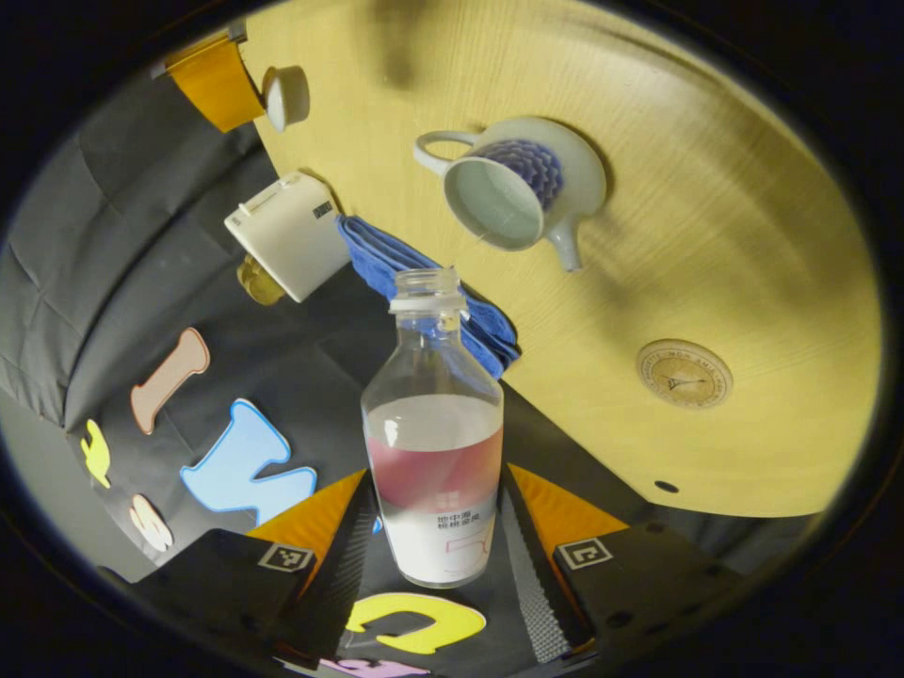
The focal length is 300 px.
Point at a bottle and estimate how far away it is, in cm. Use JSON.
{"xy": [430, 396], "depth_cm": 10.3}
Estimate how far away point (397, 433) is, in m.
0.102
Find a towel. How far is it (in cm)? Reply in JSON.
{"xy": [379, 252], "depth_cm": 42.1}
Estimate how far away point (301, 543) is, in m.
0.071
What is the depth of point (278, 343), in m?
0.498
